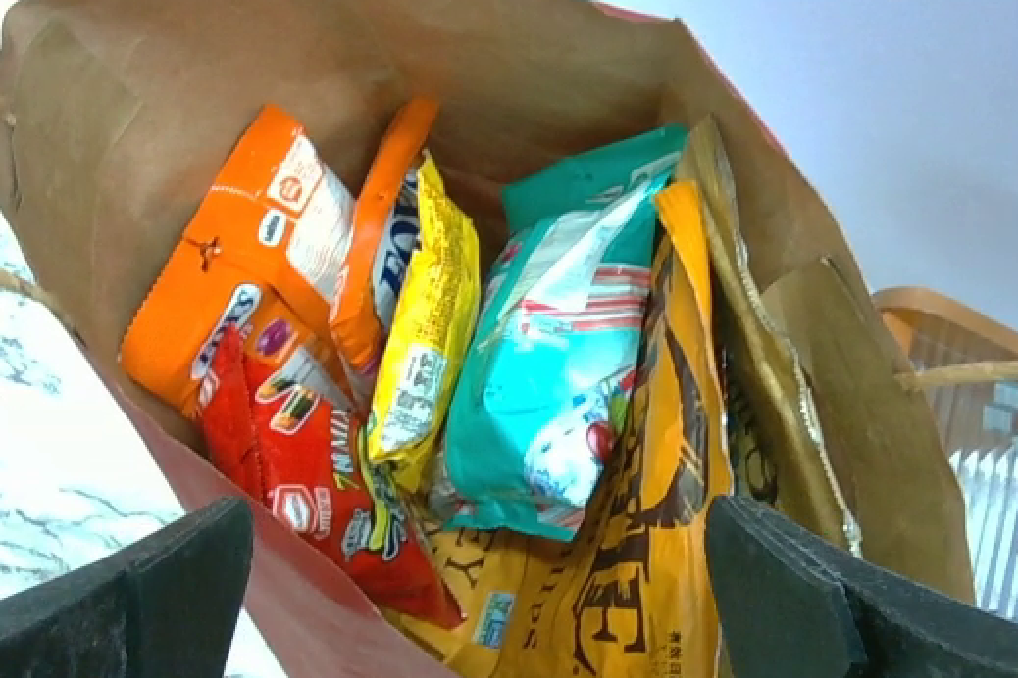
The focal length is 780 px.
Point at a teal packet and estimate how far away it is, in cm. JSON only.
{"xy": [538, 410], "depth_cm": 26.9}
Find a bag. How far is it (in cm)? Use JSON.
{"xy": [114, 149], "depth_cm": 27.1}
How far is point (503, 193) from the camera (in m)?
0.386
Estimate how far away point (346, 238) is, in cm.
34.4
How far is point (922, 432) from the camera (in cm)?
21.6
